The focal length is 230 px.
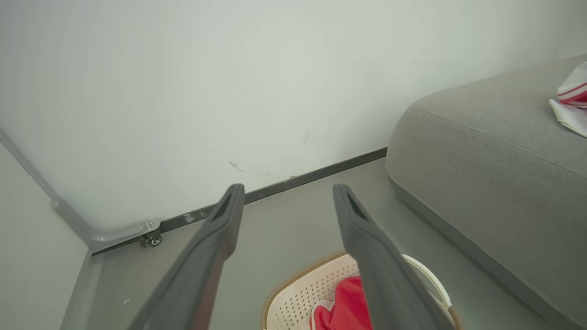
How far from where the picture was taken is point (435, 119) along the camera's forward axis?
518mm

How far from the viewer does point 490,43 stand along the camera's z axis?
2.829ft

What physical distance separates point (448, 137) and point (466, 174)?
86 mm

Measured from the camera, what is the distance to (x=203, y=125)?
644 millimetres

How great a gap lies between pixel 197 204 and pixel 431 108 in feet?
2.473

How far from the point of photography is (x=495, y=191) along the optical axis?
0.408 m

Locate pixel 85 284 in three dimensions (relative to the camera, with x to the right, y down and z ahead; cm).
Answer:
(-58.4, 35.0, 59.2)

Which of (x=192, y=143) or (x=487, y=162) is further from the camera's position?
(x=192, y=143)

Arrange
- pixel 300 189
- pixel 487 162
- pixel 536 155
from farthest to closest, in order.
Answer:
pixel 300 189 > pixel 487 162 > pixel 536 155

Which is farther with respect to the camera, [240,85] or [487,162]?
[240,85]

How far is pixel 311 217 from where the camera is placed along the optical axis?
0.743 metres

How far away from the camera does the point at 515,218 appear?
383 mm

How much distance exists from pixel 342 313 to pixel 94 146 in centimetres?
70.8

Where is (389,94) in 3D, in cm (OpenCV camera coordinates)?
(35.5, -24.2, 82.5)

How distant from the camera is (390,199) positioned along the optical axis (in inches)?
30.06

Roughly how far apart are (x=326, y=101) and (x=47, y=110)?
0.737 metres

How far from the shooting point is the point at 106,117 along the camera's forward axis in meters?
0.545

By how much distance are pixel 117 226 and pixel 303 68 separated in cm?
75.7

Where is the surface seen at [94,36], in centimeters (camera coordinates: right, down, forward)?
(-43.6, -27.1, 46.4)

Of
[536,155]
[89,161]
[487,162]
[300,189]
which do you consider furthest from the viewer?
[300,189]

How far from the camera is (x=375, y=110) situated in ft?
2.751

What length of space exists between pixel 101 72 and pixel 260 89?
383mm

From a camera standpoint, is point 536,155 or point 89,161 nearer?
point 536,155
